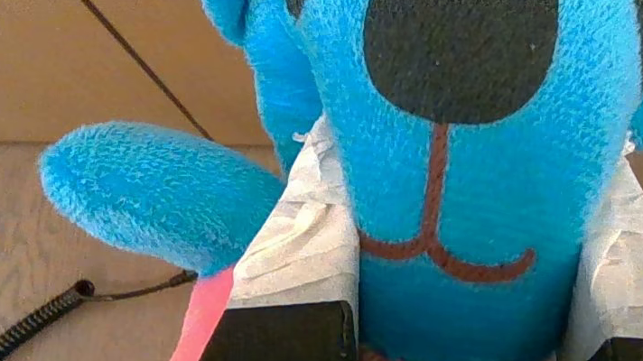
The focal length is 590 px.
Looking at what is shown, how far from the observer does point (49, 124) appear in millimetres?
793

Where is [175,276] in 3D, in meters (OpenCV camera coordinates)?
(-0.173, 0.115, 0.748)

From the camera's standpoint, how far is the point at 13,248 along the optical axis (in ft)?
2.736

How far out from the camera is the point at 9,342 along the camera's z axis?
0.772 meters

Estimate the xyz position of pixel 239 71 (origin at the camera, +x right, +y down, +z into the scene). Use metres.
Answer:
(-0.082, -0.113, 0.612)

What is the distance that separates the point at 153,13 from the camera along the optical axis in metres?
0.533

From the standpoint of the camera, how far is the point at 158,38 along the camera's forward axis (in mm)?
571

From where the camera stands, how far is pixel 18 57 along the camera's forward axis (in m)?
0.637

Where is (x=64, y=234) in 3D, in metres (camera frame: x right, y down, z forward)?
(-0.330, 0.068, 0.816)

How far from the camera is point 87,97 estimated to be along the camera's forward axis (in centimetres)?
70.6

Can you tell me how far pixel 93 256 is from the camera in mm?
799

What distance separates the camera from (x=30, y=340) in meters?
0.780

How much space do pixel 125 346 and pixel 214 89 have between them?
0.330 metres
